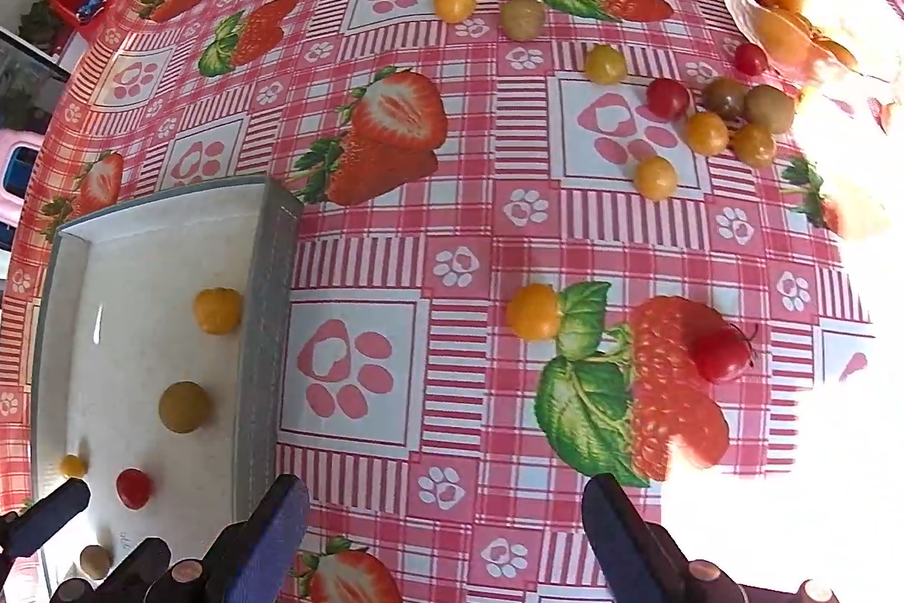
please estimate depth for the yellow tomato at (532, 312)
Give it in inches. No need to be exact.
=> 6
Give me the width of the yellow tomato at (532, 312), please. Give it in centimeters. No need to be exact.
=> 2
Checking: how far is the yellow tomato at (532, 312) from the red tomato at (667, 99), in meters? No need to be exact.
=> 0.12
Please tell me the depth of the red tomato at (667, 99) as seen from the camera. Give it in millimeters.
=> 156
